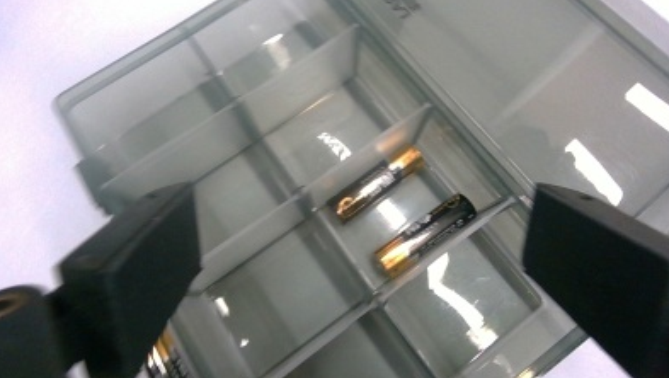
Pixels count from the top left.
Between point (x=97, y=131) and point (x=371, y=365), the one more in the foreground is point (x=371, y=365).
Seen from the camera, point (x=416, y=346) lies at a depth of 16cm.
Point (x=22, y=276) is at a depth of 18cm.
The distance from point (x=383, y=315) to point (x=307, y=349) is 4cm.
